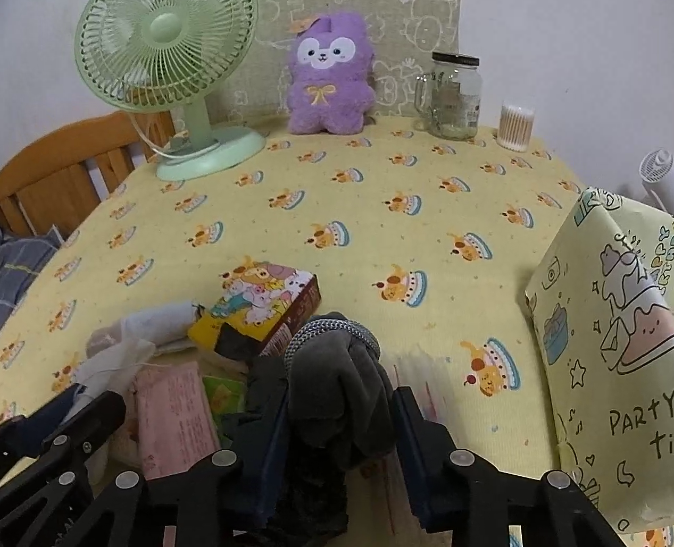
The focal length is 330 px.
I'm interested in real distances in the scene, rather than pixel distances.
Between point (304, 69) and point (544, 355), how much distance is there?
48.7cm

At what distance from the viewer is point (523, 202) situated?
312mm

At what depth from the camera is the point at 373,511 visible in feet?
0.39

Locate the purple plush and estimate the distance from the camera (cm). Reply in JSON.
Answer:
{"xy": [329, 77], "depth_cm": 42.9}

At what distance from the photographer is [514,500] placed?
0.06 meters

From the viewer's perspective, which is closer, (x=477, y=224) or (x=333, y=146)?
(x=477, y=224)

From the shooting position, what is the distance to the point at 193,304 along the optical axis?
0.651 ft

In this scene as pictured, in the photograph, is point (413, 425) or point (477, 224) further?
point (477, 224)

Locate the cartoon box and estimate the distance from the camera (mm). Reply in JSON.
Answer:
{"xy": [265, 305], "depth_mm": 186}

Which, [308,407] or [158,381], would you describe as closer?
[308,407]

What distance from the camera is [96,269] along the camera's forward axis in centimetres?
27.0

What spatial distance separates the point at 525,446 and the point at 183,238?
31.8cm

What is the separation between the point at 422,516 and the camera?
0.06 meters

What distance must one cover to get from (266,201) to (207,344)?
7.81 inches

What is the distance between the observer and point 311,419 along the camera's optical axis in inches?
3.91

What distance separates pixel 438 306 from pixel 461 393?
6.5cm

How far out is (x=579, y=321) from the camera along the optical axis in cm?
12.5

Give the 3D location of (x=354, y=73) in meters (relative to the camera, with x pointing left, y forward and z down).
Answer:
(-0.024, 0.433, -0.307)

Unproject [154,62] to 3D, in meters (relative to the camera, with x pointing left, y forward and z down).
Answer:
(0.196, 0.263, -0.238)
